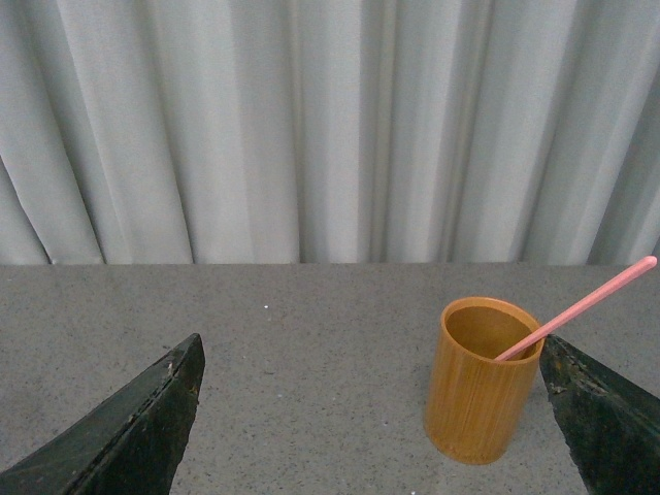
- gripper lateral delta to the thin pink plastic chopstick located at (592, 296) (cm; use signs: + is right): 18.0
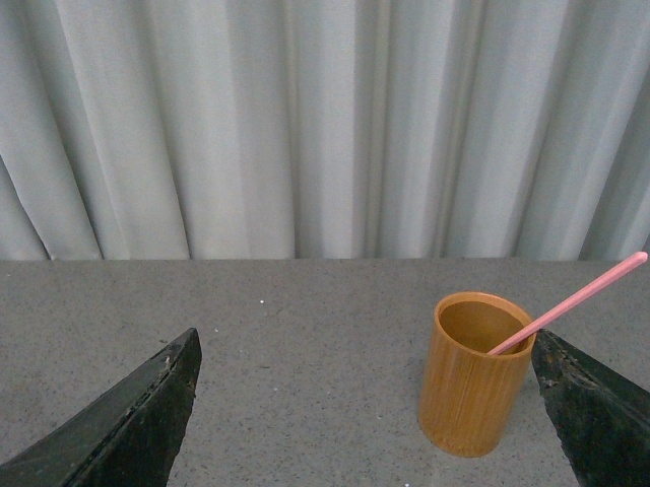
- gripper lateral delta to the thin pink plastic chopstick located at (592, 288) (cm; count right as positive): 18.3
